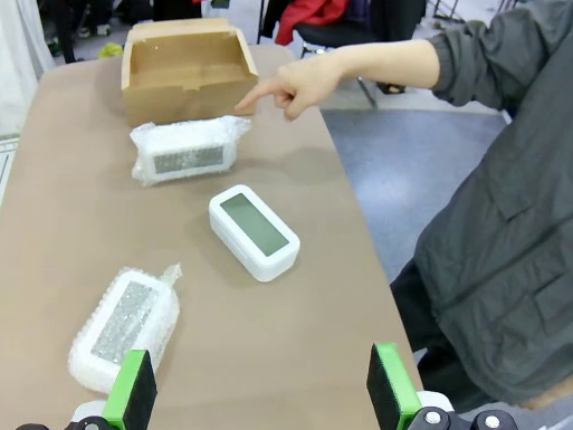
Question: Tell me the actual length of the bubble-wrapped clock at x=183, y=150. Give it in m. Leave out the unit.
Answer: 0.153

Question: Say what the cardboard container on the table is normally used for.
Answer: It is normally used for packing, storing or shipping items.

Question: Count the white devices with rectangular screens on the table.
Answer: Three

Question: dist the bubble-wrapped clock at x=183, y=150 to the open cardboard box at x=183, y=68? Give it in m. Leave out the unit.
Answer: 0.335

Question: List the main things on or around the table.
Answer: White devices with screens, bubble wrap, cardboard box, person's hand, green-and-black gripper jaws

